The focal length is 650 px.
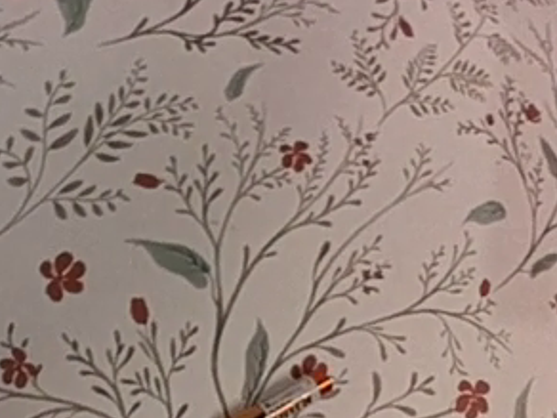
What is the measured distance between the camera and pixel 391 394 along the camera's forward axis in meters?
0.242

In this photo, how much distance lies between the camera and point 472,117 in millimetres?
307

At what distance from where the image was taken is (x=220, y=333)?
0.746 ft

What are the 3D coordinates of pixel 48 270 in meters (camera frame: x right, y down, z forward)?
(-0.079, 0.021, 0.214)

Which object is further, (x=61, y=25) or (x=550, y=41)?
(x=550, y=41)

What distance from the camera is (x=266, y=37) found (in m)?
0.282

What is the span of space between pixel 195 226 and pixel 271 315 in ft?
0.142

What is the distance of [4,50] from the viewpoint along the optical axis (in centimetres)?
23.8

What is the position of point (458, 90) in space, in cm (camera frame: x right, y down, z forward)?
(9.0, -5.8, 31.1)

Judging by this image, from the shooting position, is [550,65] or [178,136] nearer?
[178,136]

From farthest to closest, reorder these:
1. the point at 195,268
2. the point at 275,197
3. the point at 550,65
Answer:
the point at 550,65 > the point at 275,197 > the point at 195,268

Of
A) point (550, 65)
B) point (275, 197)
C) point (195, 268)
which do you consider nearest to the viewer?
point (195, 268)

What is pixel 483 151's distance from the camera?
302 mm

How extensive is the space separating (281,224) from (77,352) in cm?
9.1

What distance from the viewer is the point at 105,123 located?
9.50 inches

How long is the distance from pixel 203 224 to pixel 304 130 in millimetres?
62

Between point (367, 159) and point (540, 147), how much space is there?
10.7cm

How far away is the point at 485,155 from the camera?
301 mm

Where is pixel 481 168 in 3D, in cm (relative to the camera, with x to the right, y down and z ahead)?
(9.6, -1.9, 29.8)

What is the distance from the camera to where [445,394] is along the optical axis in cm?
25.0

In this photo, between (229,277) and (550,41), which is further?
(550,41)

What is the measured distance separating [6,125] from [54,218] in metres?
0.042
